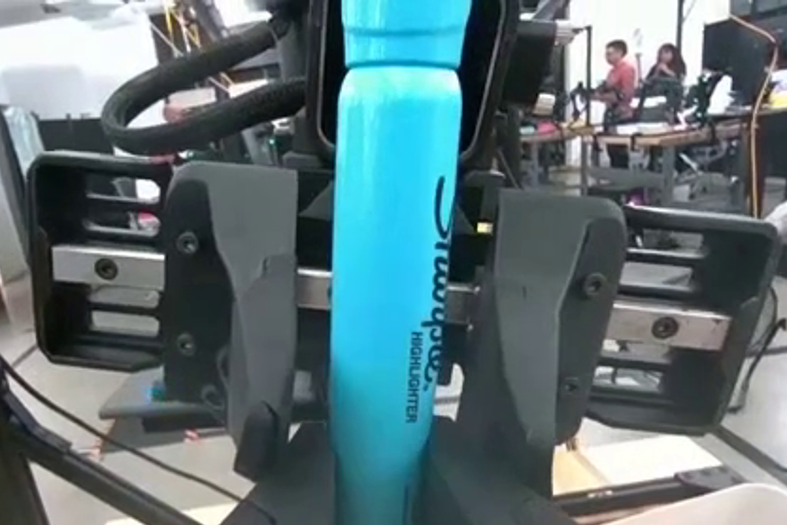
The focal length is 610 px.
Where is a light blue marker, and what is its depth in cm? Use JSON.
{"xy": [401, 97], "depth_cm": 7.7}
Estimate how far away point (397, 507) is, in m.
0.093
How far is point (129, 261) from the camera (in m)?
0.157
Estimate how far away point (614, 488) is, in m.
0.652
